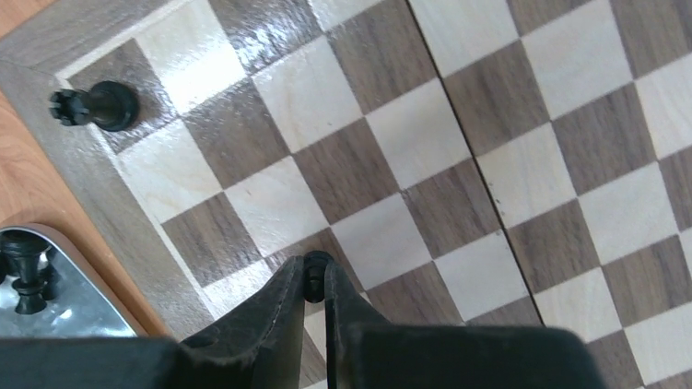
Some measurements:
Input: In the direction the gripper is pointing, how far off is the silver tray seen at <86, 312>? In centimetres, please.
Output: 0.6 cm.
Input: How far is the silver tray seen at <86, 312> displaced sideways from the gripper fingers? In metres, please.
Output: Left: 0.114 m.
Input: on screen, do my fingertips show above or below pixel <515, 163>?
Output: Below.
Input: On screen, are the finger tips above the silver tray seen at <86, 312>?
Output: Yes.
